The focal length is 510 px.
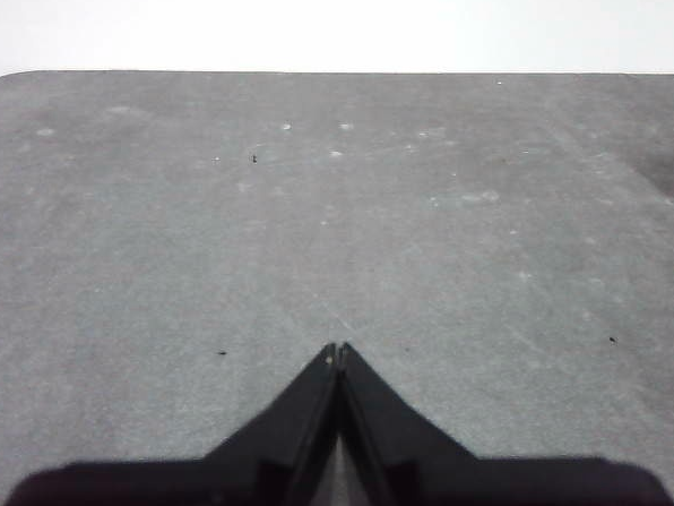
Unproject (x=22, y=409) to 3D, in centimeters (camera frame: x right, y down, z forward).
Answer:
(-14.7, 7.3, 24.0)

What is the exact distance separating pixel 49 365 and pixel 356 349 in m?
0.158

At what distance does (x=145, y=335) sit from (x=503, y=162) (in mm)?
353

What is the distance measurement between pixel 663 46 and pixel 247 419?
77.2 centimetres

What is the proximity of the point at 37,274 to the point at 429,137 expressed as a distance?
1.216ft

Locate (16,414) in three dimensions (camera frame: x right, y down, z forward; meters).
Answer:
(-0.148, 0.075, 0.238)

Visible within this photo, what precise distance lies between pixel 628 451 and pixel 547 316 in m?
0.090

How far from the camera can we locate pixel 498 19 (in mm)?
677

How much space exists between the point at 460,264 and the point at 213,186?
0.212 meters

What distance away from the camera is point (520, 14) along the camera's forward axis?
0.674 m

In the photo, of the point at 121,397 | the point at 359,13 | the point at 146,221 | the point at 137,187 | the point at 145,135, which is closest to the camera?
the point at 121,397

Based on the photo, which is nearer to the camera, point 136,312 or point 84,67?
point 136,312

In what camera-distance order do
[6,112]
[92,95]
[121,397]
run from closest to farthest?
[121,397], [6,112], [92,95]

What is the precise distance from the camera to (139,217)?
382 millimetres

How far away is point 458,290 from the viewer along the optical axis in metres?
0.322

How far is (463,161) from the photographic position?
18.96 inches

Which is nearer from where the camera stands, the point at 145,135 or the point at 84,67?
the point at 145,135

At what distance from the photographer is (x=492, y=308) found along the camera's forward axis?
309mm

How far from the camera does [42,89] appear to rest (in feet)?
1.982

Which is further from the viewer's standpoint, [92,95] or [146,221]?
[92,95]

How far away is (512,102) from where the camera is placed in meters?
0.617

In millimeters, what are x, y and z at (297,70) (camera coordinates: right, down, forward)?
(-53, -246, 696)

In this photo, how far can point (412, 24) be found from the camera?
67.3 cm
